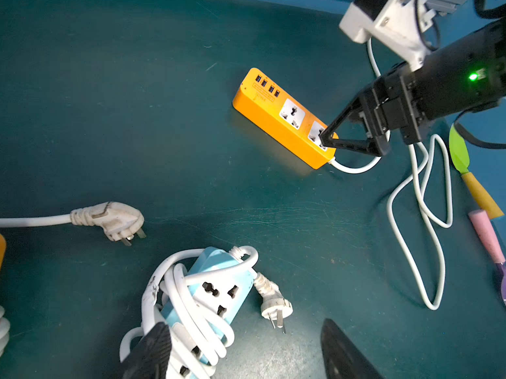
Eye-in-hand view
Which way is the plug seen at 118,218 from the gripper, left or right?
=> Confirmed: left.
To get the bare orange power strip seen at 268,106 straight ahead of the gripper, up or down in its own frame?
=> To aim directly at the bare orange power strip seen at 268,106, the end effector must shift, in its own frame, up.
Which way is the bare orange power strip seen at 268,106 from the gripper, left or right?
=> Confirmed: right.
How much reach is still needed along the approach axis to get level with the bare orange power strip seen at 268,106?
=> The bare orange power strip seen at 268,106: 23.8 centimeters.
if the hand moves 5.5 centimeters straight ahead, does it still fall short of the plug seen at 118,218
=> yes
